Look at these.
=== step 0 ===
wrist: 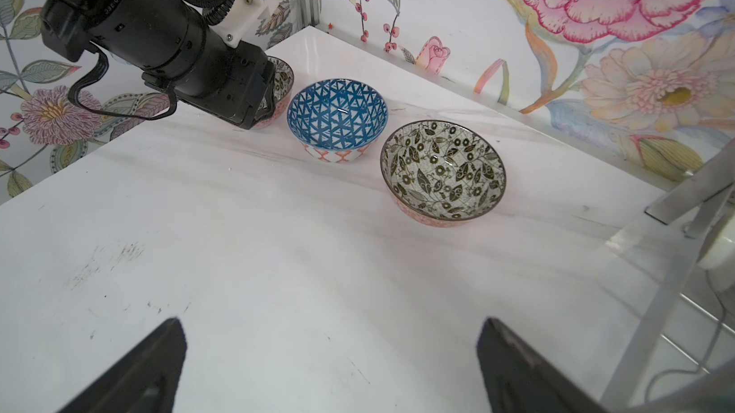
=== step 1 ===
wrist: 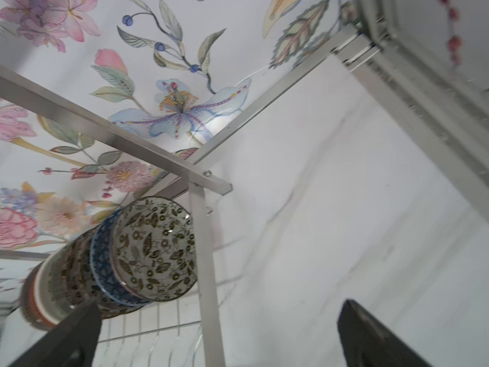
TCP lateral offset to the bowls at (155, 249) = Left by 77 mm.
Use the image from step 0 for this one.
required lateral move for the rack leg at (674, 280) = Right.
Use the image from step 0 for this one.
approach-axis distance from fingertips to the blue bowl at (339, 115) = 323 mm.
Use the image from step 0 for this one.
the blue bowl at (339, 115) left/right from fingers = Right by 19 mm.
